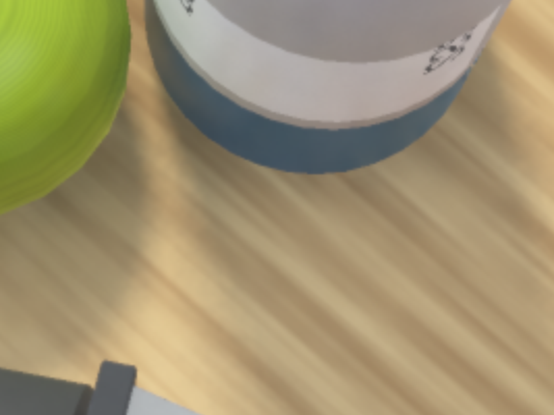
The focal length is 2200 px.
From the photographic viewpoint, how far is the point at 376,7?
37.2 centimetres

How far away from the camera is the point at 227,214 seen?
48.7cm

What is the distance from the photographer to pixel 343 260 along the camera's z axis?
1.597 feet

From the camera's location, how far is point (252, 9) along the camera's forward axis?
391 mm
